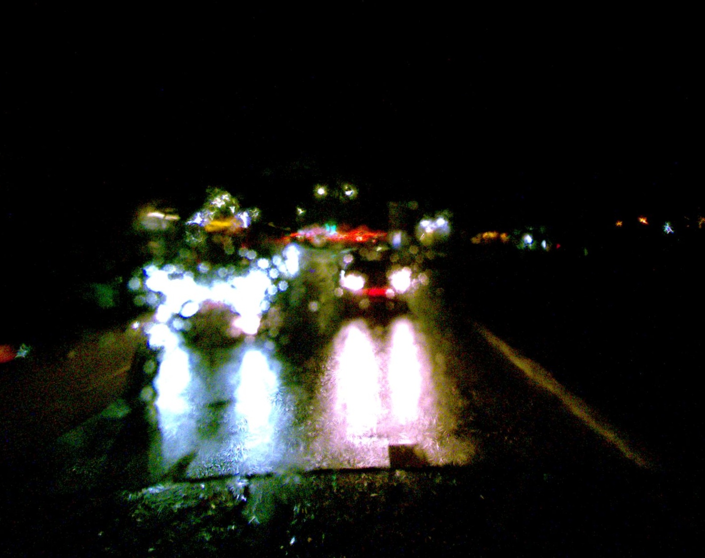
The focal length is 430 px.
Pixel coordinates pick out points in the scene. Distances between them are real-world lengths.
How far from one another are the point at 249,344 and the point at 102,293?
385 cm

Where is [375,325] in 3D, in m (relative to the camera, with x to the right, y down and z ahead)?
(0.58, 1.10, 10.56)

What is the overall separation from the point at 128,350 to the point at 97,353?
1.25ft

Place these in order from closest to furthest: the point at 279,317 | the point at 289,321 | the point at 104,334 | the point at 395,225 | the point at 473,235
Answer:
1. the point at 104,334
2. the point at 289,321
3. the point at 279,317
4. the point at 395,225
5. the point at 473,235

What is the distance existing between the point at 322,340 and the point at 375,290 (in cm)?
295

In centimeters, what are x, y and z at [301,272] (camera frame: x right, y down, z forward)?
(-288, -39, 2544)

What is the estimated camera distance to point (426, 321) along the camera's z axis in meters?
9.12

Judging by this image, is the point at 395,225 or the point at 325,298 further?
the point at 395,225

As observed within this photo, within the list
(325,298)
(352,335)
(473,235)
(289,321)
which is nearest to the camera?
(352,335)

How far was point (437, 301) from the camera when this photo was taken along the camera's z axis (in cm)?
1141

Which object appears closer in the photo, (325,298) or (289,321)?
(289,321)

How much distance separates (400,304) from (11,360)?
813 cm

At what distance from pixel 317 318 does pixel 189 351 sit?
9.95ft

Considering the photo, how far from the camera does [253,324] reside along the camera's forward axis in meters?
8.62

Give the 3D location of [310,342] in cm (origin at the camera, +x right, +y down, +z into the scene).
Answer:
(-72, 109, 777)

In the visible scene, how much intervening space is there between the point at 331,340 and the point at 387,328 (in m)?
2.53

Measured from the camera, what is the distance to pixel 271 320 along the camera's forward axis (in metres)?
9.79

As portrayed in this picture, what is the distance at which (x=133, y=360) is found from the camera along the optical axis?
4.44 m

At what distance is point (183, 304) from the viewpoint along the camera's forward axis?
8.34 metres

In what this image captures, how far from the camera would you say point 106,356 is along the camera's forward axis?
397 cm

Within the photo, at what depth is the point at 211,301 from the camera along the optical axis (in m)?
8.45

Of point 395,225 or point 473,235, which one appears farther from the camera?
point 473,235

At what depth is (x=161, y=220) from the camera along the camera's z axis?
24.5 metres
